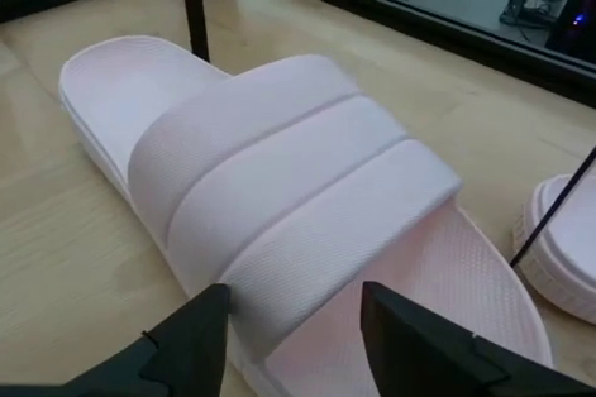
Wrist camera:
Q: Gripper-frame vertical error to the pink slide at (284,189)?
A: Go 2.6 cm up.
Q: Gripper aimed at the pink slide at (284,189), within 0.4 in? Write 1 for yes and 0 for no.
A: 0
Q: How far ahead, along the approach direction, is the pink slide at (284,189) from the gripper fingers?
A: Around 1.8 cm to go.
